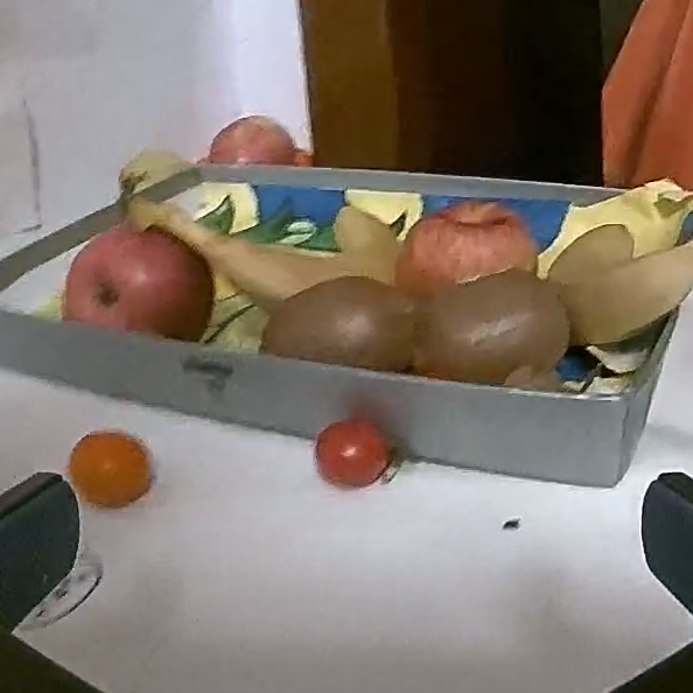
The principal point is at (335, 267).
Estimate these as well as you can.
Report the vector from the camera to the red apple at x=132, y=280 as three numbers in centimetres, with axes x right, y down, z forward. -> (-9.8, 0.4, 37.2)
